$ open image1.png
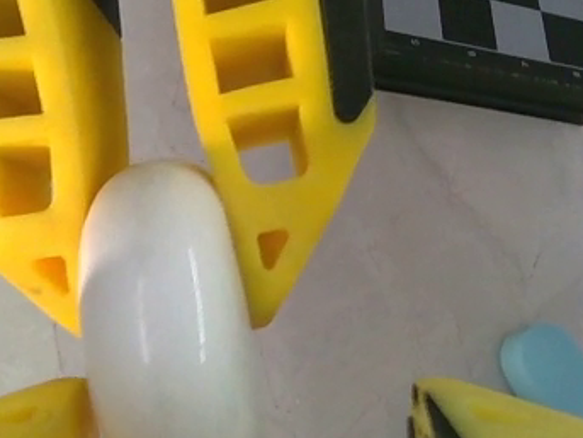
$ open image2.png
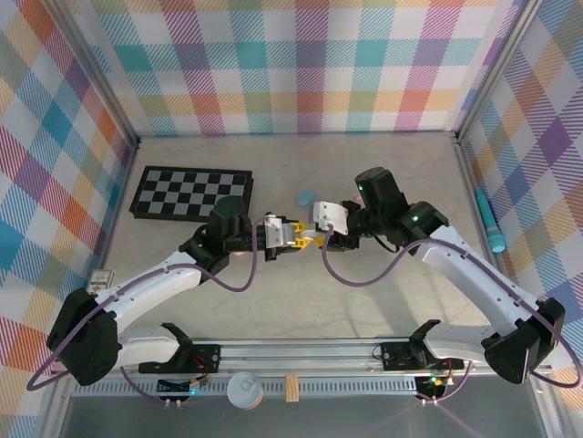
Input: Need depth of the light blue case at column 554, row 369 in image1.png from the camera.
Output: 38.6 centimeters
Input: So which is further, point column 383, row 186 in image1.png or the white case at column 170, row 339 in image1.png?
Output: Point column 383, row 186 in image1.png
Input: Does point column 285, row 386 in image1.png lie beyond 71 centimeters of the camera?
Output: No
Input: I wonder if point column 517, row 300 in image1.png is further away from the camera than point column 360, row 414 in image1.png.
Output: Yes
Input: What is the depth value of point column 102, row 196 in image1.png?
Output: 8.6 centimeters
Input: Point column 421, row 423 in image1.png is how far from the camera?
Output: 9.3 centimeters
